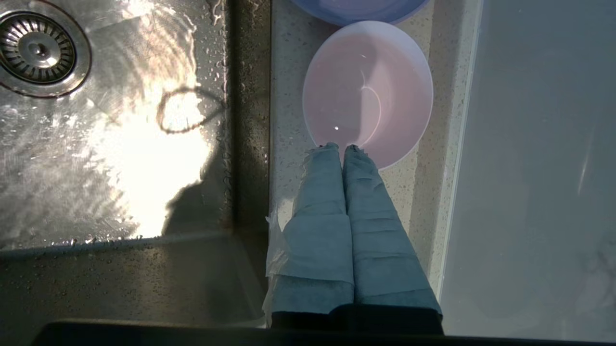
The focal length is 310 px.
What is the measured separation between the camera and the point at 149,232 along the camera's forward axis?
46.4 centimetres

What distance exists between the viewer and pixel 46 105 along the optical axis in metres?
0.400

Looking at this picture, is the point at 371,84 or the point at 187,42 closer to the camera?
the point at 371,84

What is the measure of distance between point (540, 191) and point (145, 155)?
0.462 metres

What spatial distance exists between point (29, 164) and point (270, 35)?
14.79 inches

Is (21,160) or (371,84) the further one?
(21,160)

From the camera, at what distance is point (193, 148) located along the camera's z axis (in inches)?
18.18

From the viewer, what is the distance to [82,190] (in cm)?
43.0

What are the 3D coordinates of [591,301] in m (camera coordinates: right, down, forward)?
(0.190, 0.086, 0.207)

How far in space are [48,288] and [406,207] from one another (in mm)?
422

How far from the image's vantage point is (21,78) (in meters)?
0.387

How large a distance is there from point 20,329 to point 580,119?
0.513 meters

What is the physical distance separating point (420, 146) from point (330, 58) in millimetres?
140

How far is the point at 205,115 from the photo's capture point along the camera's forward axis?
457 mm

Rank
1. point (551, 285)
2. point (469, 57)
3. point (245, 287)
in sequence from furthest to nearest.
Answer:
point (245, 287) > point (469, 57) > point (551, 285)

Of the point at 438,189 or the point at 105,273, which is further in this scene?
the point at 105,273

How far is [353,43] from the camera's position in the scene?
26.0 centimetres

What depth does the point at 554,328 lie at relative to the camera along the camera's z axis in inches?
9.12

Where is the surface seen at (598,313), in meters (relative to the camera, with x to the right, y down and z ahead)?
(0.191, 0.092, 0.204)

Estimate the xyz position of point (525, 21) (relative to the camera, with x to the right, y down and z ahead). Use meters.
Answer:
(0.169, -0.118, 0.241)

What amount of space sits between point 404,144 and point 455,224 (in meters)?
0.103

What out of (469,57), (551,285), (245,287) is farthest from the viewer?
(245,287)

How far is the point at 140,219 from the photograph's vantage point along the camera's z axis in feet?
1.503
